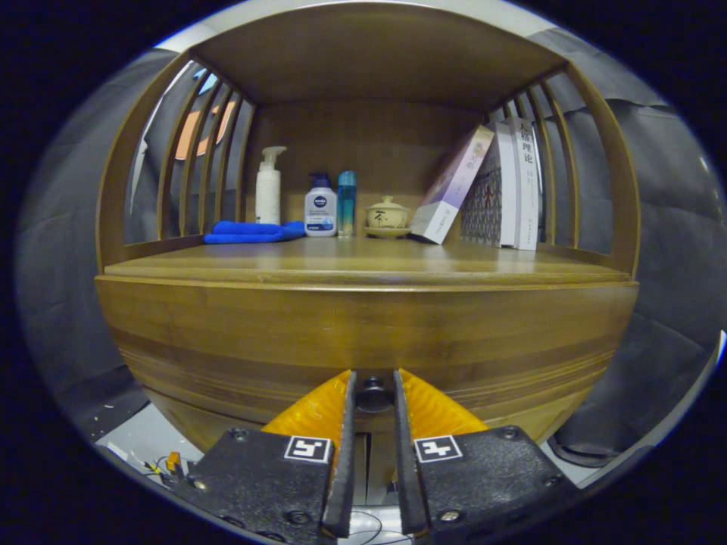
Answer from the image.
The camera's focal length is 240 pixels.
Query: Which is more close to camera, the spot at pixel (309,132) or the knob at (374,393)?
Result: the knob at (374,393)
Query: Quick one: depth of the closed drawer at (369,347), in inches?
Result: about 5.4 inches
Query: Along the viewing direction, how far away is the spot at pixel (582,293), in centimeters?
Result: about 13.2 centimeters
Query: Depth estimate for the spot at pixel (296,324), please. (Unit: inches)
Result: about 5.3 inches
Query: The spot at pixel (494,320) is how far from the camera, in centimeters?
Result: about 13.6 centimeters
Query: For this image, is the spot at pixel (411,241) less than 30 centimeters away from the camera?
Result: no
